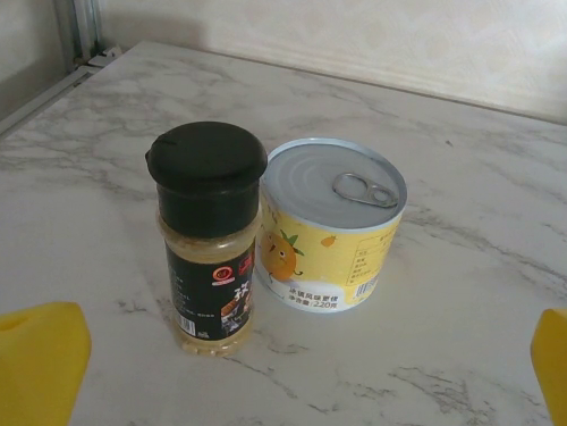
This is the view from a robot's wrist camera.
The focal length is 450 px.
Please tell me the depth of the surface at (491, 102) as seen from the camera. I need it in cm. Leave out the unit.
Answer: 45.7
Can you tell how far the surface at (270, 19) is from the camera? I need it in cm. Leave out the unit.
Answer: 45.1
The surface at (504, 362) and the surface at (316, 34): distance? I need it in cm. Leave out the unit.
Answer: 35.4
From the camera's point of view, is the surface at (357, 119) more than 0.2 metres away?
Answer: yep
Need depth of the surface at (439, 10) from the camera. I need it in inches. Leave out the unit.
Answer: 16.2
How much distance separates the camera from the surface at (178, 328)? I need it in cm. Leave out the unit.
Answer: 21.0
